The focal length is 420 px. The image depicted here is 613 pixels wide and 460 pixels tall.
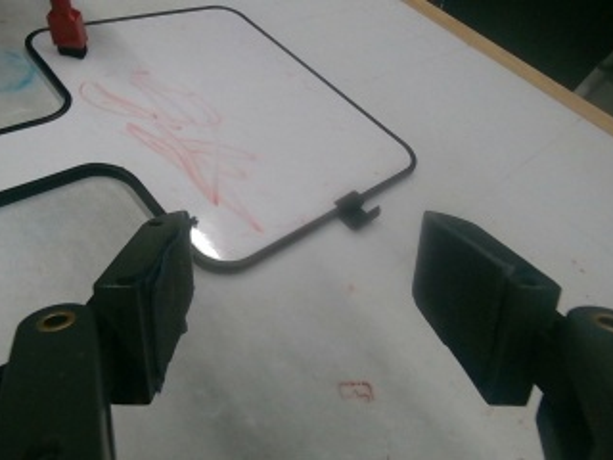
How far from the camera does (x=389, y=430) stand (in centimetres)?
15.5

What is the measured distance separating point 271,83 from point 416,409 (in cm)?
20.7

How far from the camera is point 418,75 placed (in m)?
0.345

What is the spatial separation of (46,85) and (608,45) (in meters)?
1.620

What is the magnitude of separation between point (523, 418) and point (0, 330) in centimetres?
20.1

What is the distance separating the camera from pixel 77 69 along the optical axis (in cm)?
22.5

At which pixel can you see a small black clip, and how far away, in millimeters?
(357, 207), 216 millimeters

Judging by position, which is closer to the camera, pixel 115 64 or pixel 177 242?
pixel 177 242

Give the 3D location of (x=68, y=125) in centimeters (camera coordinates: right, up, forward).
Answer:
(-11.8, 5.2, 19.6)

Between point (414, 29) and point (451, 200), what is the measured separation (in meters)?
0.228

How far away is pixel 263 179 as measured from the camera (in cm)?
21.2

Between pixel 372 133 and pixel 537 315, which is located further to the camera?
pixel 372 133

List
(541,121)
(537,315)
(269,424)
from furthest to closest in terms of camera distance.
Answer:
(541,121) → (269,424) → (537,315)

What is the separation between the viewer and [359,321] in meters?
0.181

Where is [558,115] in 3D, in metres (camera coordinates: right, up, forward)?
(0.210, 0.096, 0.367)

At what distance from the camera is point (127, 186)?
7.38 inches

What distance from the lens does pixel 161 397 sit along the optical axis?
137mm

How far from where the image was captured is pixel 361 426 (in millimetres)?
153
